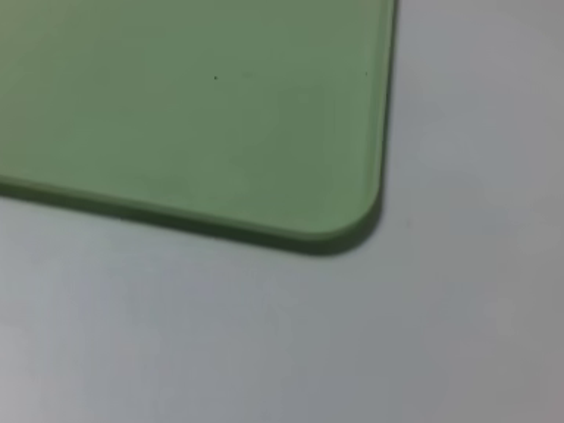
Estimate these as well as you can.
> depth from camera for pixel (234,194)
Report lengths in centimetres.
40.2 cm
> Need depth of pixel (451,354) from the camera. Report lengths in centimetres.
38.0 cm
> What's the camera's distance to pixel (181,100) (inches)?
16.7 in
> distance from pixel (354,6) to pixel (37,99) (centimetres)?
17.3 cm
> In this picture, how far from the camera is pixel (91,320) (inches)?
14.4 in
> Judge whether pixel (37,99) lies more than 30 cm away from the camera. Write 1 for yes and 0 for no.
1
